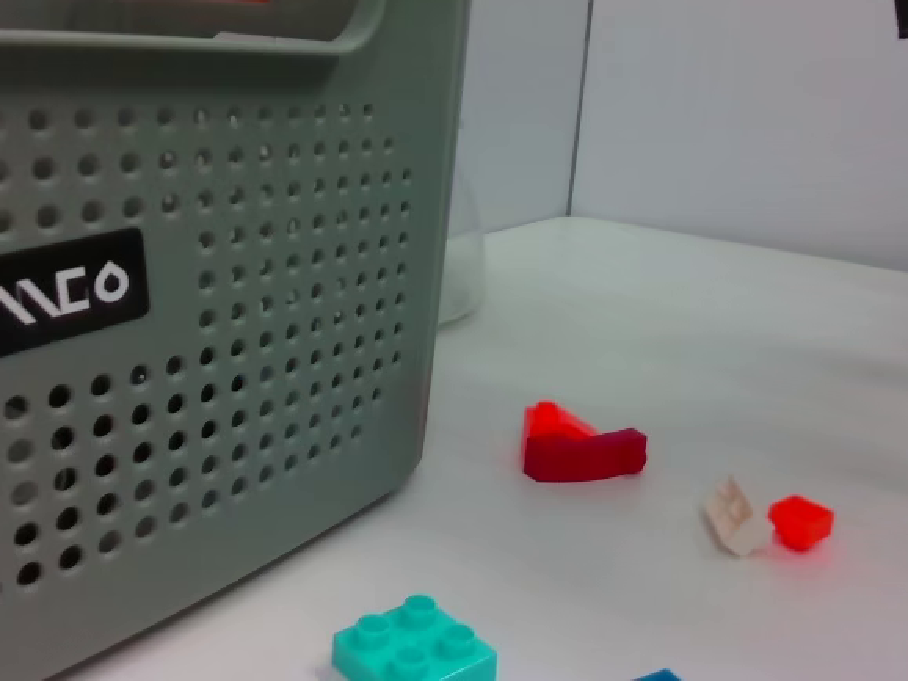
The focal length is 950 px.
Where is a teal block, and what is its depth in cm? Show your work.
Position in the image: (411, 655)
Edges: (334, 637), (479, 637)
Apparent span = 479 − 334 = 145 px
Physical span ≈ 3.8 cm
Depth = focal length × physical span / apparent span = 950 × 3.8 / 145 = 24.9 cm
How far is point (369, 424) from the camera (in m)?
0.31
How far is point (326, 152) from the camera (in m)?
0.27
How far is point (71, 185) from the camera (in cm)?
20.7
